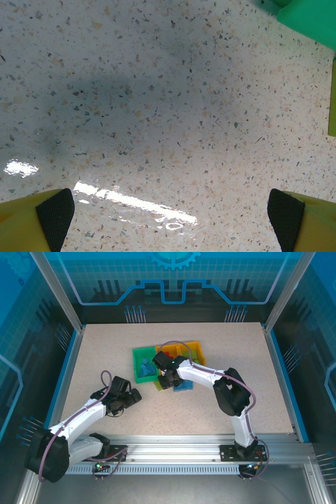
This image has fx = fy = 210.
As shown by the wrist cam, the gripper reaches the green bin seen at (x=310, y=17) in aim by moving up.
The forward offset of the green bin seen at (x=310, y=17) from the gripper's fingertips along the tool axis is 6 cm.
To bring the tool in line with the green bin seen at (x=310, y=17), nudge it right.
